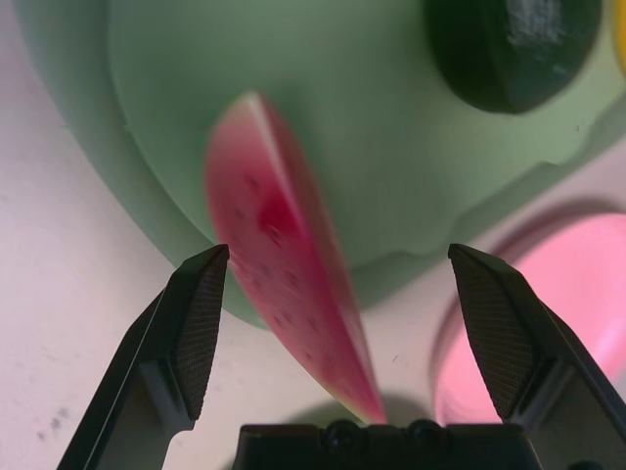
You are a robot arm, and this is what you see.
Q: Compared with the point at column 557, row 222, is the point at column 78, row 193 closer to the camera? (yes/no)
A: yes
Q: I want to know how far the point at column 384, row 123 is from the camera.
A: about 180 mm
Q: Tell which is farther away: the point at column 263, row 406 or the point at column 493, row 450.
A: the point at column 263, row 406
